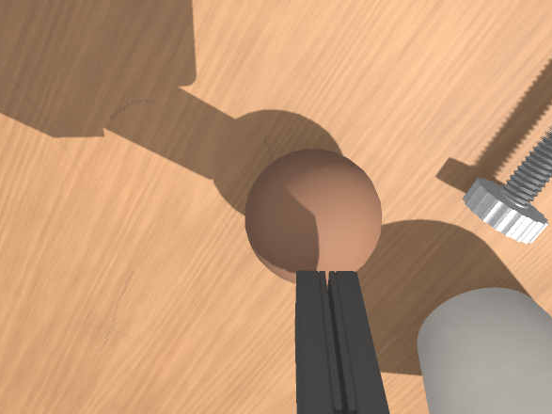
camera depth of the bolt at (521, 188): 13.9 cm
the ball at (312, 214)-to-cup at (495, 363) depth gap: 2.6 cm
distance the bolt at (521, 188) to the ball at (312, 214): 6.8 cm
